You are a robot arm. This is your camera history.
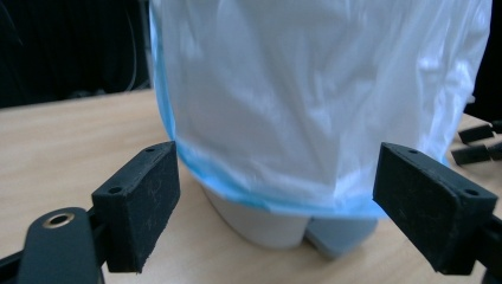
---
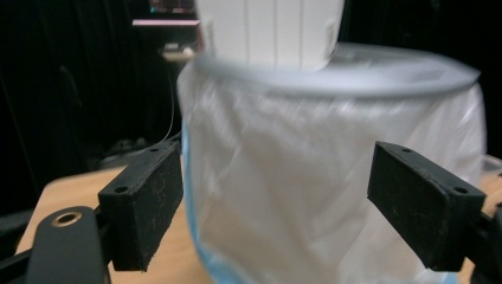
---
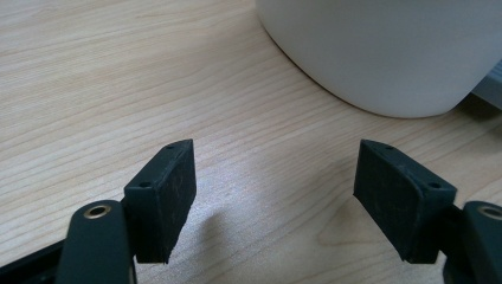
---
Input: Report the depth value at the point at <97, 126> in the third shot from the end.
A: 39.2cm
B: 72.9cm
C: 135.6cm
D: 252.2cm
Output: A
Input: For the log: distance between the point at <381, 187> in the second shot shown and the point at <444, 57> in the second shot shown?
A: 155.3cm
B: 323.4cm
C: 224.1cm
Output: A
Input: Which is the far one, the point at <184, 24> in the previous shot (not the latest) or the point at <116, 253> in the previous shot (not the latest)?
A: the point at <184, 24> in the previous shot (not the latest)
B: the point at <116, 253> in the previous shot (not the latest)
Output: A
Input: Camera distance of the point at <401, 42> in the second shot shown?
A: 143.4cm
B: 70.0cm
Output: A
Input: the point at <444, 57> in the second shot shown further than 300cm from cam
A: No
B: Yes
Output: A
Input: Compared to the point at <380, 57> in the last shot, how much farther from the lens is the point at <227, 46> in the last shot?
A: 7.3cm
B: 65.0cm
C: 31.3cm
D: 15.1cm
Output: A
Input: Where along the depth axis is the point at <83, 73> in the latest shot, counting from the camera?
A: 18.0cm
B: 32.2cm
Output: A
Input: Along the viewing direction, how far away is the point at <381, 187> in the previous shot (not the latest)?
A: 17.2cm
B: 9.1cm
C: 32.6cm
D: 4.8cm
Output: B
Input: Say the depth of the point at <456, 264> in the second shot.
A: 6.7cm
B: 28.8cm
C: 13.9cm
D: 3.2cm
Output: A
